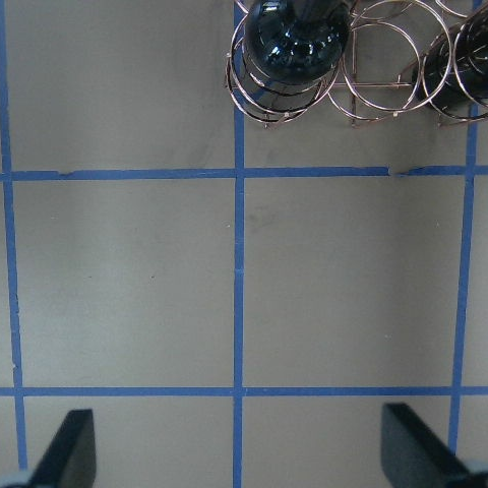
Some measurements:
What is the lateral distance, with direction, from the gripper tips to the basket @ [380, 92]? Tell me briefly.

Something like 0.170 m to the right.

Along the gripper's pointing direction, would the basket @ [380, 92] lie beyond a 0.5 m advance? Yes or no?

no

Measure how far the basket @ [380, 92] sits above or below the gripper's centerline in the wrist view. Tell me briefly.

The basket @ [380, 92] is 0.182 m up.

